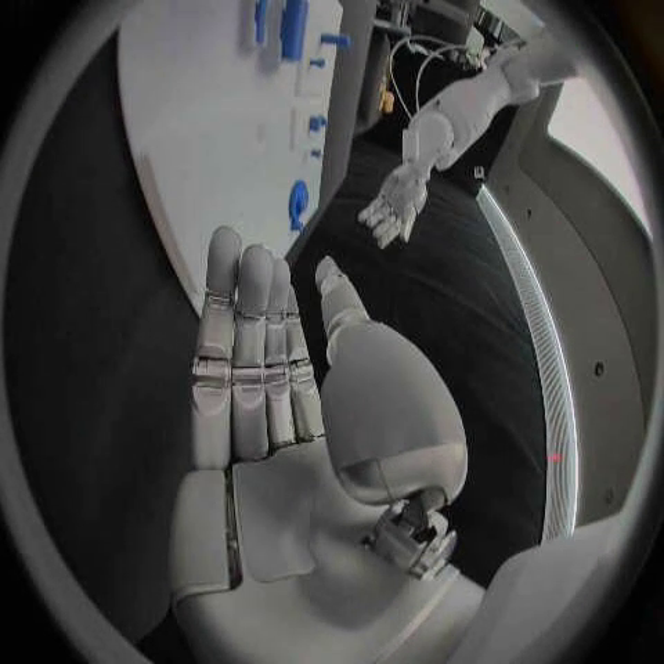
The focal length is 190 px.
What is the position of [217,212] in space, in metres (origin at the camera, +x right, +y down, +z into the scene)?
(-0.107, -0.092, 0.148)

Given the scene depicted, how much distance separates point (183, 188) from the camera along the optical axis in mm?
101

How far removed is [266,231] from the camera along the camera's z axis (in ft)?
0.867

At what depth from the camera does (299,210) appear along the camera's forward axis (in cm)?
33.5

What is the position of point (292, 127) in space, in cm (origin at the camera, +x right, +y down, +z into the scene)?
(-5.5, -24.5, 21.5)

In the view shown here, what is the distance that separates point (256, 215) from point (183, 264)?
0.124m

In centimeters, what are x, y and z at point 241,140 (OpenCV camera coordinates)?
(-8.6, -15.1, 13.5)

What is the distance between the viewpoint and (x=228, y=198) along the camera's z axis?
15.5 cm

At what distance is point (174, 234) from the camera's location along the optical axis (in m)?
0.108

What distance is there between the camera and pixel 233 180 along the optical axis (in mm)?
149

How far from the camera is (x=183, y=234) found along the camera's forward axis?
11.6 cm

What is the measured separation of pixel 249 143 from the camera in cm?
14.8

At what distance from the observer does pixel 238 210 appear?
0.587ft

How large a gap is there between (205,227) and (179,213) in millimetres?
34
